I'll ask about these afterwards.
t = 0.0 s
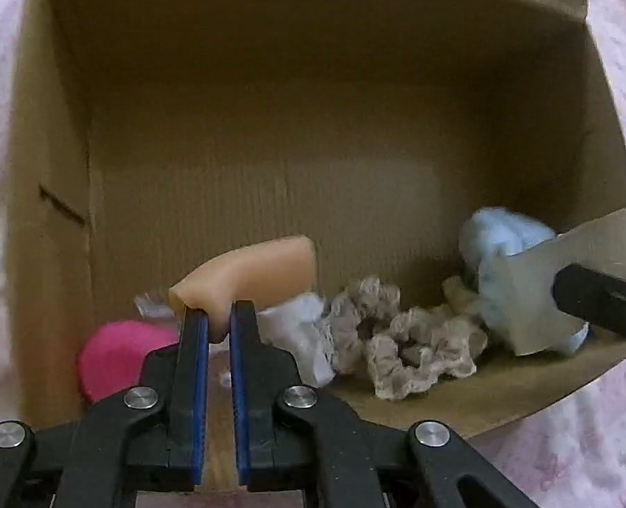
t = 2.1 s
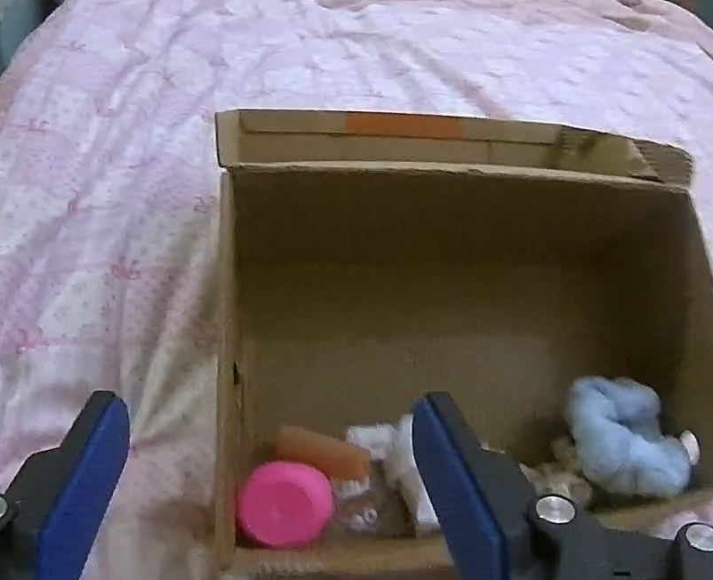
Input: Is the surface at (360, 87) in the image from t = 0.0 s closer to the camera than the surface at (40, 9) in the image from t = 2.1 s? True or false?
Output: true
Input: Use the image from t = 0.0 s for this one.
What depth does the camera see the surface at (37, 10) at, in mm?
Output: 110
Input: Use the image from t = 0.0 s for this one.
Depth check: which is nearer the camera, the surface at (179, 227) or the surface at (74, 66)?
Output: surface at (74, 66)
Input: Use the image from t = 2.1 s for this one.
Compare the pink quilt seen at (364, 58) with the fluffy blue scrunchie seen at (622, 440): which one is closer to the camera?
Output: fluffy blue scrunchie
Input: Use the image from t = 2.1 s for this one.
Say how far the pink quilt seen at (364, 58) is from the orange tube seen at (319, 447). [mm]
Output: 575
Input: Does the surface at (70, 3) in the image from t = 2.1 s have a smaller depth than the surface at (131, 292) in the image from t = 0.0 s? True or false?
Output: false
